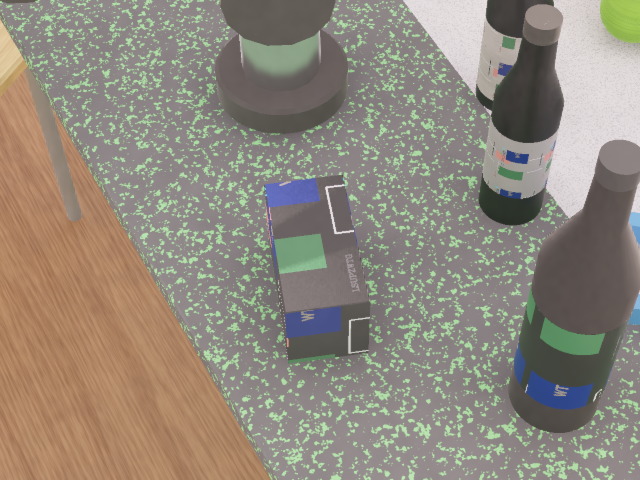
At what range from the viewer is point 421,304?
1042 millimetres

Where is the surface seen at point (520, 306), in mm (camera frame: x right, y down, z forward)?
(178, 59, 1039)

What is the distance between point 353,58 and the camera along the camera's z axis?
4.039 ft

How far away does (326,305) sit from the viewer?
0.947m

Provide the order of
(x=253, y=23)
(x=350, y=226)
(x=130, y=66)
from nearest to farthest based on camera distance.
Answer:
(x=350, y=226) < (x=253, y=23) < (x=130, y=66)

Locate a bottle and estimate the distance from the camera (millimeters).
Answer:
(580, 301), 815 millimeters

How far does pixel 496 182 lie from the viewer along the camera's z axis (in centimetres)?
105.7

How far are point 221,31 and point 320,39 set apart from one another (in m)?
0.124

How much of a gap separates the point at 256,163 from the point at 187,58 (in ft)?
0.546

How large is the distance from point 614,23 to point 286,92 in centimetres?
35.0

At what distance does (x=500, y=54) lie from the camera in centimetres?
112.0

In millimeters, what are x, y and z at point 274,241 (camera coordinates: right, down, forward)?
(-38, 1, 987)

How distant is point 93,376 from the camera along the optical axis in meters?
2.057

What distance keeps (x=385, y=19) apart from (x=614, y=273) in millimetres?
549

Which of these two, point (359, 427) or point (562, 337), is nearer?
point (562, 337)

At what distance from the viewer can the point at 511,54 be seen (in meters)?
1.114

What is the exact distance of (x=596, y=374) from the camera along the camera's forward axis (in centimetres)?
89.5

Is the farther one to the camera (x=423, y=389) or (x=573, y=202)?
(x=573, y=202)
